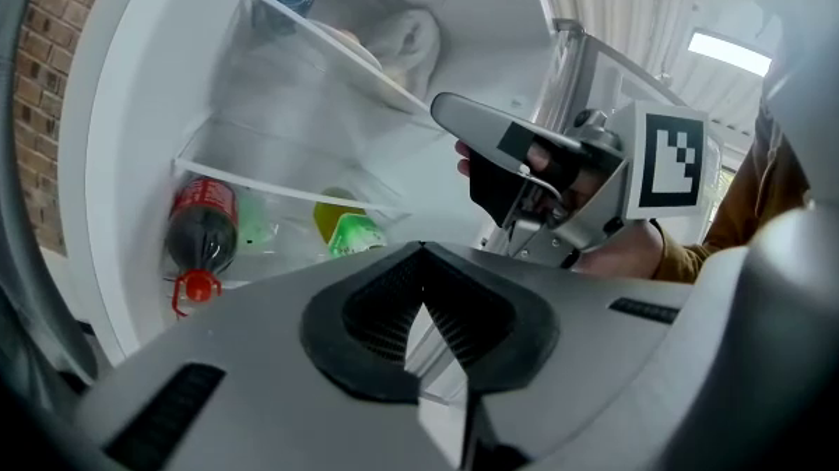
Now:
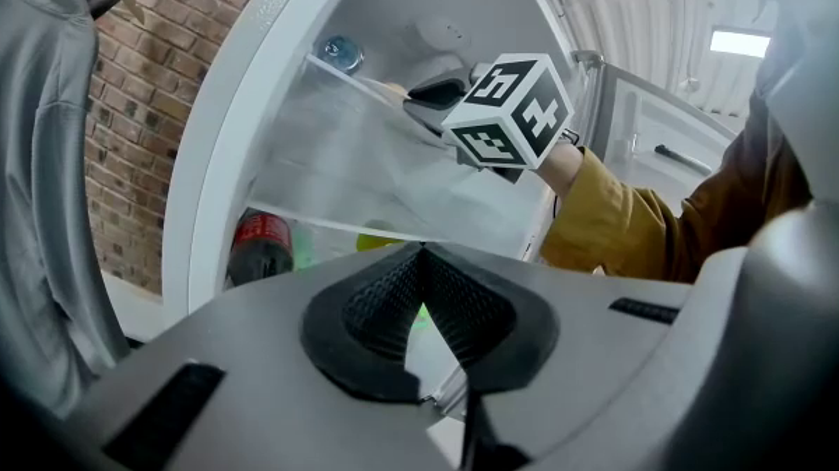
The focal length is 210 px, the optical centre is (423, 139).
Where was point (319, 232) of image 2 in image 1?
[272, 201]
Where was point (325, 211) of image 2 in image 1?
[279, 178]
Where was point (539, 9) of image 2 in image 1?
out of view
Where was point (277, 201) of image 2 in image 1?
[227, 167]
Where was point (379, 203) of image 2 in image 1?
[339, 170]
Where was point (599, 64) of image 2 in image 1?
[580, 36]
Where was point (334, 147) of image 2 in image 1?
[290, 107]
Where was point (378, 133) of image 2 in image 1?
[339, 93]
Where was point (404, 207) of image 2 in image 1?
[366, 175]
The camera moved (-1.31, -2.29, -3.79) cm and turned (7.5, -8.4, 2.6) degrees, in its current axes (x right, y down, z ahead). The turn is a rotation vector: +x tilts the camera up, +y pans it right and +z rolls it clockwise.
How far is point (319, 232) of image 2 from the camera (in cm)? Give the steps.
In image 1: (272, 201)
Lens distortion: too large to triangulate
Estimated depth ≈ 51.1 cm
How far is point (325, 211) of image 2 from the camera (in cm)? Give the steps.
In image 1: (279, 178)
Lens distortion: too large to triangulate
Estimated depth ≈ 53.6 cm
